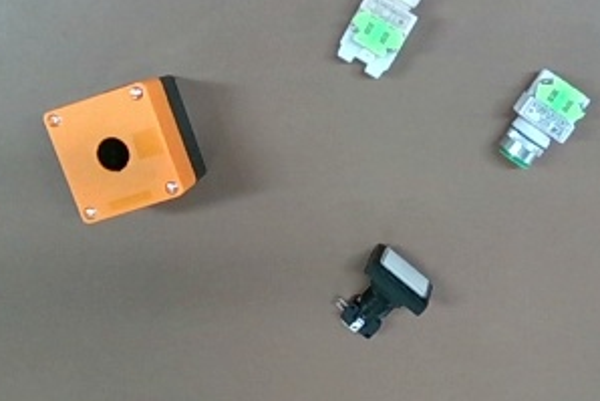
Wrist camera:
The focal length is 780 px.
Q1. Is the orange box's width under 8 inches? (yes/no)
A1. Yes.

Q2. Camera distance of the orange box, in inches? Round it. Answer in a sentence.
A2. In camera coordinates, the orange box has a depth of 19 inches.

